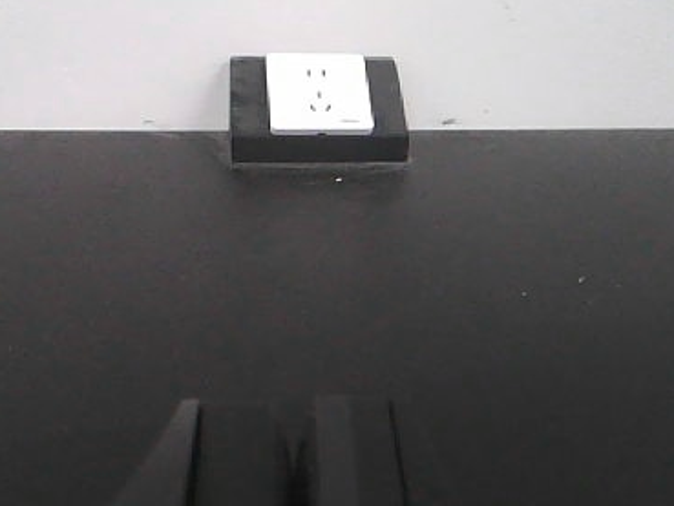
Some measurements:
Q: Report the depth value at point (73, 165). [cm]
A: About 71.8 cm from the camera.
Q: Which is nearer in depth, point (565, 371) or point (373, 119)?
A: Closer: point (565, 371)
Q: Which lies at a shorter distance from the camera: point (304, 203) or point (667, 282)?
A: Point (667, 282) is the nearer one.
Q: Which is closest to the camera between point (70, 479) and point (616, 267)?
A: That's point (70, 479).
